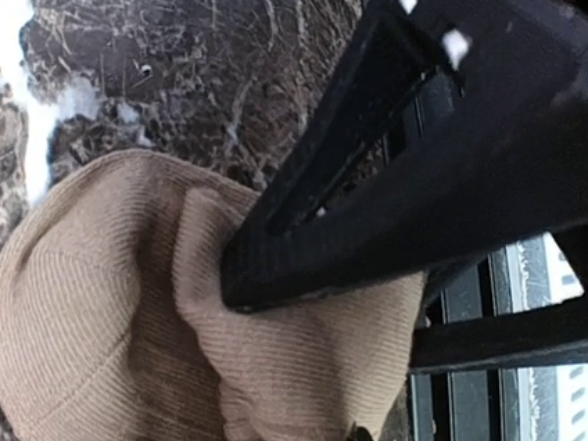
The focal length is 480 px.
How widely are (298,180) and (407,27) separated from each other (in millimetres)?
33

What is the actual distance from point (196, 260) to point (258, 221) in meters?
0.017

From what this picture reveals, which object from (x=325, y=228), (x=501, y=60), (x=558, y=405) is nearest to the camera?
(x=501, y=60)

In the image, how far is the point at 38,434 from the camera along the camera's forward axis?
0.075m

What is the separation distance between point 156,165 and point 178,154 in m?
0.012

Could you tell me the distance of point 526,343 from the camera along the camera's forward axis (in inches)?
3.04

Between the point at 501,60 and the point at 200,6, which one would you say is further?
the point at 200,6

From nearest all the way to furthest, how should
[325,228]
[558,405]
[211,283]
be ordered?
[325,228], [211,283], [558,405]

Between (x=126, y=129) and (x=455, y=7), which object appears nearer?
(x=455, y=7)

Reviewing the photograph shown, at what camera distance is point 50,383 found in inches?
2.95

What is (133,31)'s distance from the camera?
0.108 meters

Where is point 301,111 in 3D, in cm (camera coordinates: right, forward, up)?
(0.2, 13.1, 3.1)

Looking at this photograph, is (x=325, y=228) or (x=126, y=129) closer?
(x=325, y=228)

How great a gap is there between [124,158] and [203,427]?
0.194 feet

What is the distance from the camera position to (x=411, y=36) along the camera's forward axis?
0.077m

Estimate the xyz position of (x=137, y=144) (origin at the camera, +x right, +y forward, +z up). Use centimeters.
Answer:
(-3.6, 10.4, 1.7)

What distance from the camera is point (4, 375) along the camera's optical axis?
75 mm

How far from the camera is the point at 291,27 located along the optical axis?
13.6cm

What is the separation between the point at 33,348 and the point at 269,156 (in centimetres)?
7.5

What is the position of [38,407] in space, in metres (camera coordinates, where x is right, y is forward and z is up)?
(-0.047, 0.075, -0.035)

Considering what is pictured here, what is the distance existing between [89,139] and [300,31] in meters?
0.073

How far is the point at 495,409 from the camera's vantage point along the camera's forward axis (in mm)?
154

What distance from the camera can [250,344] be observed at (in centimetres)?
8.1
